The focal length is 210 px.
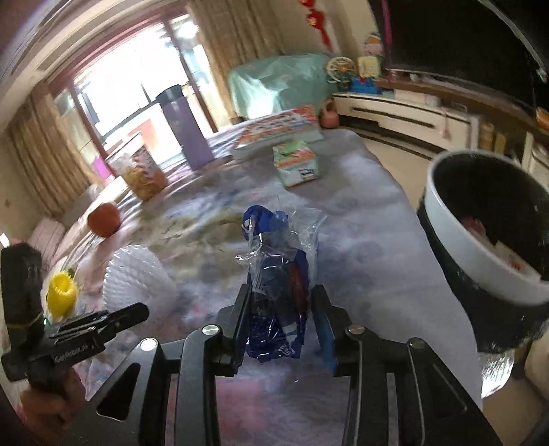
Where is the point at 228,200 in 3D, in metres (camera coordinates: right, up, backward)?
(-0.064, 0.045, -0.266)

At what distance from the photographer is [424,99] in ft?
2.673

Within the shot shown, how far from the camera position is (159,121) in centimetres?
253.1

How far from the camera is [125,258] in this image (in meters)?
0.141

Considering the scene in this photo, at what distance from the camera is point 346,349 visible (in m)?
0.070

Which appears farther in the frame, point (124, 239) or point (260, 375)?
point (124, 239)

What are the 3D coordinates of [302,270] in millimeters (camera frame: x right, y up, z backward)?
(12, -18, -108)

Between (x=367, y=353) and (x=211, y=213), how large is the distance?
23.7 cm

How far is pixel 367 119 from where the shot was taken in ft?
4.190

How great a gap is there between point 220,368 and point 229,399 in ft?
0.223

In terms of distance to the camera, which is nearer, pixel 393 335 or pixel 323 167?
pixel 393 335

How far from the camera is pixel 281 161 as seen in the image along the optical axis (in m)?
0.238

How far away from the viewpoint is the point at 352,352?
6.8cm

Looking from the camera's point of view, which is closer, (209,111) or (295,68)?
(295,68)

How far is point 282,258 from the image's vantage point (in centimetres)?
11.0

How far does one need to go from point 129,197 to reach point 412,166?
1.300 meters

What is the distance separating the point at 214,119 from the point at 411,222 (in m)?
2.521

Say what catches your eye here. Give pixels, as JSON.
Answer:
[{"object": "black liner", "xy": [497, 191]}]
